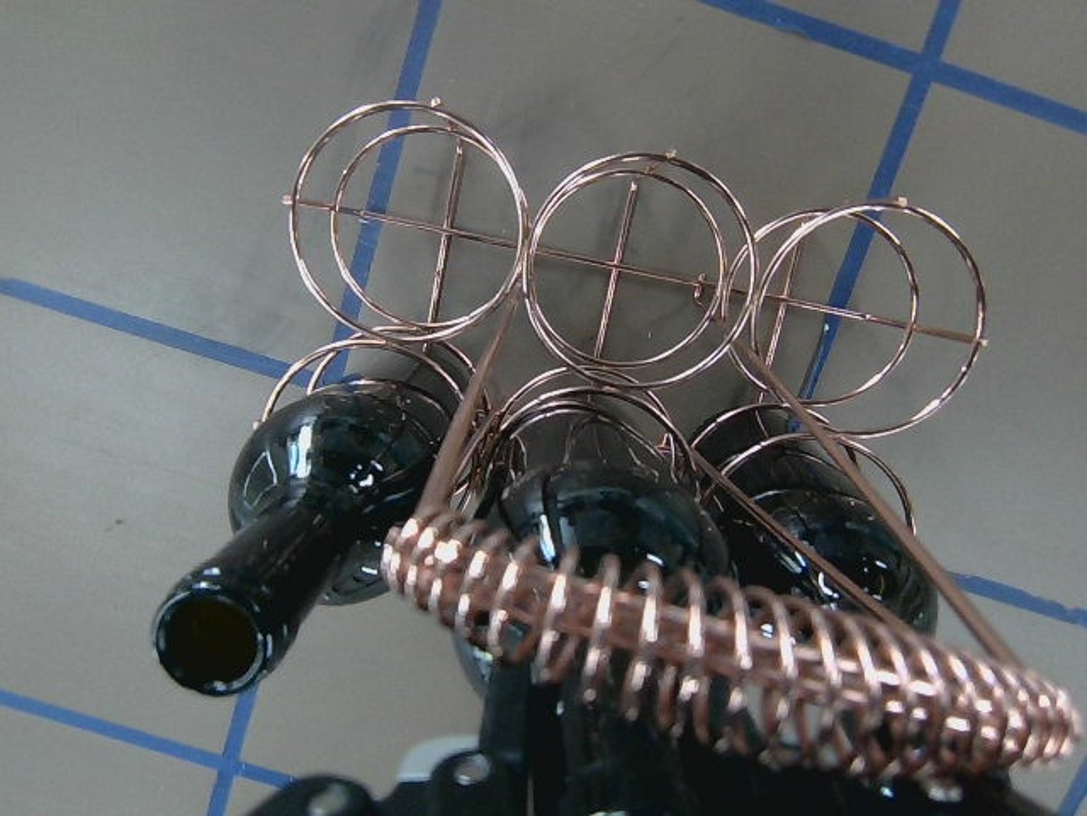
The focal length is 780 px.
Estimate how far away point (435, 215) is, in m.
0.40
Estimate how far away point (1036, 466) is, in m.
0.41
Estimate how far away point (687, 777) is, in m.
0.11
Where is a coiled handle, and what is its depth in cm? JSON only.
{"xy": [783, 680], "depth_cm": 10.0}
